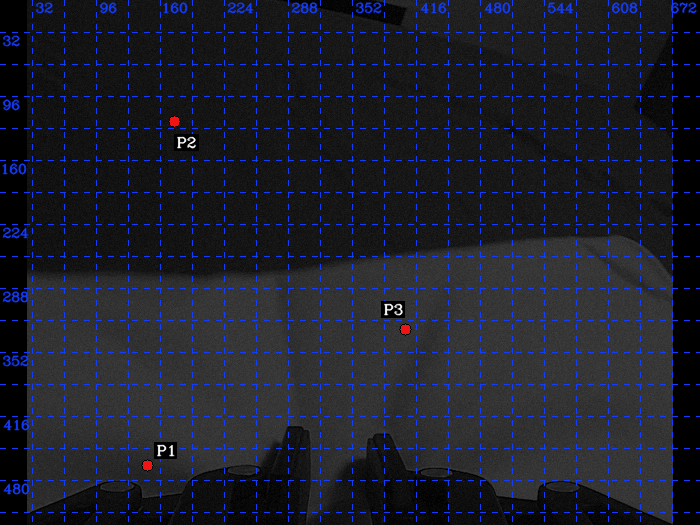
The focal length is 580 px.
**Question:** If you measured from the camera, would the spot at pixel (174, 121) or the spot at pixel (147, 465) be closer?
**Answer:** The spot at pixel (147, 465).

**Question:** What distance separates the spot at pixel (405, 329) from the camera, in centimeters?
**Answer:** 18.8 cm.

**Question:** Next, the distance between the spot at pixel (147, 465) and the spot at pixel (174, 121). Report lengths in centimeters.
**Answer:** 18.2 cm.

